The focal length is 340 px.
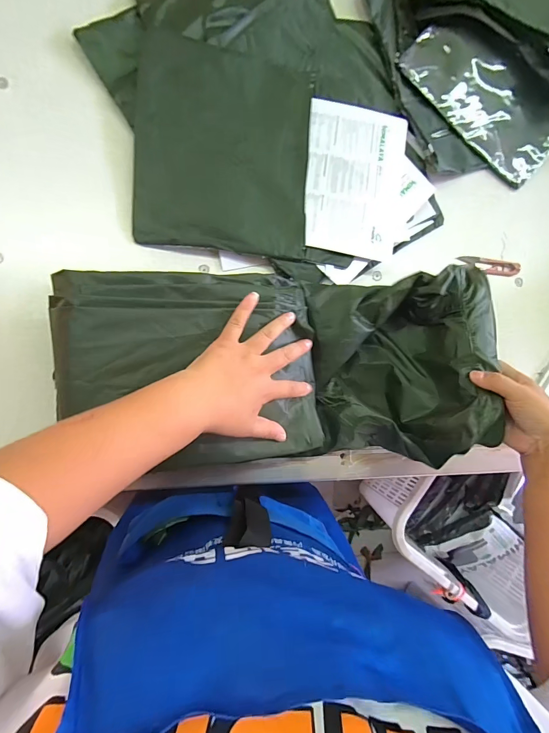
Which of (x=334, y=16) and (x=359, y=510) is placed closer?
(x=334, y=16)

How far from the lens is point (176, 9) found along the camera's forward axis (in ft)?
1.470

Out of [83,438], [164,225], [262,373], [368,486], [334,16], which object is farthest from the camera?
[368,486]

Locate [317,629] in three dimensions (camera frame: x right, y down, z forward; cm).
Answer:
(2.2, 13.7, 17.9)

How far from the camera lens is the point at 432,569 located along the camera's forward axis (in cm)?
102.7

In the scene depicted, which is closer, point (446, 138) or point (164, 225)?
point (164, 225)

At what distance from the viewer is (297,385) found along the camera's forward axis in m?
0.391

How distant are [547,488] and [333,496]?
1.098m

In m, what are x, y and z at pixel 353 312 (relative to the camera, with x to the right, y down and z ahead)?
(0.098, -0.068, 0.429)

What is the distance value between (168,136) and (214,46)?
0.484 ft

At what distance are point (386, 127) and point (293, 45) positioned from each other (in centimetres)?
16.9

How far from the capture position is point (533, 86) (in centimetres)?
51.1

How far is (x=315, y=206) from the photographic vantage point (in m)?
0.460

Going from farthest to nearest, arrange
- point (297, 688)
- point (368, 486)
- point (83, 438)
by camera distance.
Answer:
point (368, 486) → point (83, 438) → point (297, 688)

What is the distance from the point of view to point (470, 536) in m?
1.209

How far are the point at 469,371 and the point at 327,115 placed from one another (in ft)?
1.285

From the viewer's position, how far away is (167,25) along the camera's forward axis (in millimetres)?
447

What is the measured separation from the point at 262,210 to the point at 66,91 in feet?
0.968

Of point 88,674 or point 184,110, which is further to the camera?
point 184,110

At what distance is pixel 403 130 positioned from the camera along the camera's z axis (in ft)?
1.594

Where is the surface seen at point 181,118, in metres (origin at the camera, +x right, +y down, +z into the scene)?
(-0.119, -0.319, 0.441)

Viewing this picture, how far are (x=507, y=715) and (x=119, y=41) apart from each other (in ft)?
2.320

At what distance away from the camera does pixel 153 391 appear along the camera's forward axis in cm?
28.9
